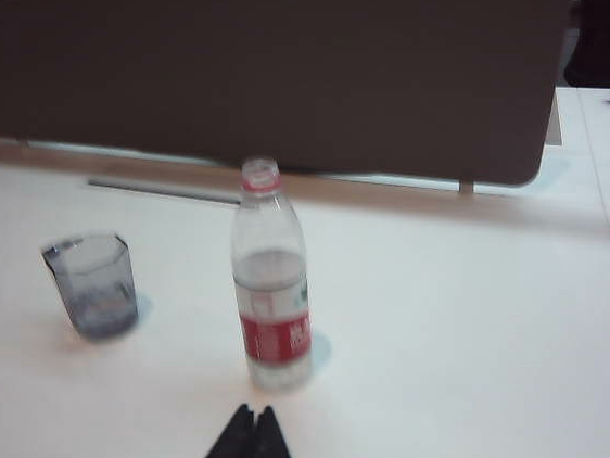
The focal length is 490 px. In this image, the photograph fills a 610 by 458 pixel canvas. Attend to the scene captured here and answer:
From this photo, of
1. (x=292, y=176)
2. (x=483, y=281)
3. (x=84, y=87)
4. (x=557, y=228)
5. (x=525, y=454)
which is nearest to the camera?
(x=525, y=454)

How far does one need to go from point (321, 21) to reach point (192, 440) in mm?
601

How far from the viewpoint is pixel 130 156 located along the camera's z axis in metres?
1.021

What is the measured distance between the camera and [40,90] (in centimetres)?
102.4

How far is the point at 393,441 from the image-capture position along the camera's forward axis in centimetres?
41.2

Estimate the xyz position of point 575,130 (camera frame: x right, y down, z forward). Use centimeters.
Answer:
(54.7, -19.8, 100.5)

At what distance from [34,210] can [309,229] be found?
18.53 inches

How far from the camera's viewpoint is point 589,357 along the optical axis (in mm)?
484

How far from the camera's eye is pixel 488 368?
0.477 metres

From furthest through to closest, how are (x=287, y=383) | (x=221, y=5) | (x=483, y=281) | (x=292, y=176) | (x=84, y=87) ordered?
(x=84, y=87) → (x=292, y=176) → (x=221, y=5) → (x=483, y=281) → (x=287, y=383)

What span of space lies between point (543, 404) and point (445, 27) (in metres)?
0.501

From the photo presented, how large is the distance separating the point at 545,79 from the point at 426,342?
0.416 meters

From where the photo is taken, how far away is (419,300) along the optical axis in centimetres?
57.2

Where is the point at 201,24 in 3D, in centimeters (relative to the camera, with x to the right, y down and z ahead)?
(-17.0, -33.7, 82.0)

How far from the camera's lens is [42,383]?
0.488 m

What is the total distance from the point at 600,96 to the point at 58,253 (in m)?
1.227

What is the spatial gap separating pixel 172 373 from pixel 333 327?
174 mm

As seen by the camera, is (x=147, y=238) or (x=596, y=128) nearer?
(x=147, y=238)

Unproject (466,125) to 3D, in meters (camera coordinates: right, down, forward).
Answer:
(0.244, -0.157, 0.753)

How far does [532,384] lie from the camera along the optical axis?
45.7cm

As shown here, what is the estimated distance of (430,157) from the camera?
2.639ft

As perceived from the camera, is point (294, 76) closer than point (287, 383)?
No

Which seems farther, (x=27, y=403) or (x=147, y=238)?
(x=147, y=238)
